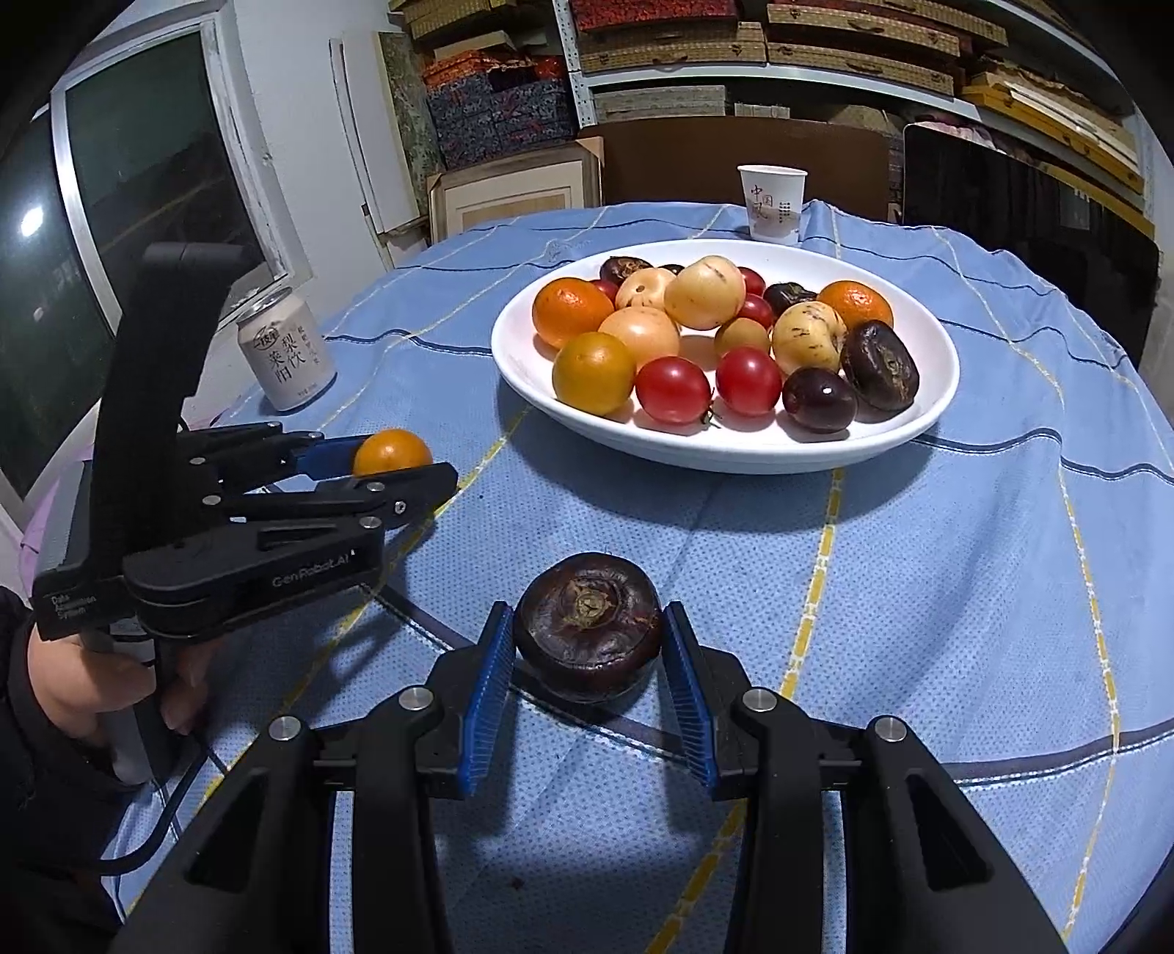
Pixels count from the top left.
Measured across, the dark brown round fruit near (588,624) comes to 4cm.
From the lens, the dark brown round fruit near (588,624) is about 11cm away.
